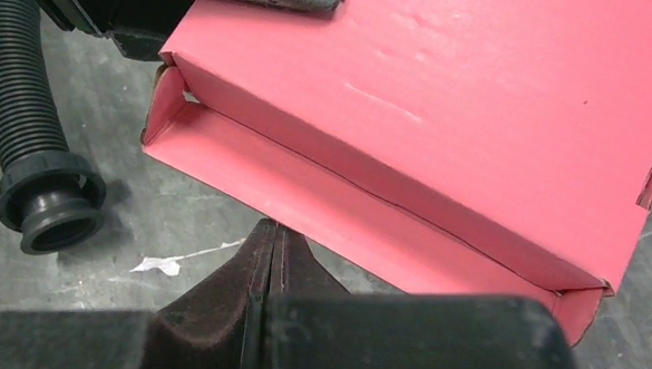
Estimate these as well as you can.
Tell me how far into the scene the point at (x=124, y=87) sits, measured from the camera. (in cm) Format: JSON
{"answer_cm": 38.9}
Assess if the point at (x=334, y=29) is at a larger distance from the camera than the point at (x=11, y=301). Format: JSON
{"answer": false}
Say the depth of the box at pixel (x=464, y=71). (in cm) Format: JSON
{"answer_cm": 12.5}
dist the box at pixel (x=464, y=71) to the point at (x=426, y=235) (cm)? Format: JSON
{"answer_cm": 4.6}
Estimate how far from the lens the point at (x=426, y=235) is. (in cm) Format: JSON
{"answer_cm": 13.8}
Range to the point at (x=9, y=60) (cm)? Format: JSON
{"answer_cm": 34.3}
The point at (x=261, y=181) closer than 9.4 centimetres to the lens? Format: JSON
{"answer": false}
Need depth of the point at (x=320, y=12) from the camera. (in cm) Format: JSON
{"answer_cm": 12.8}
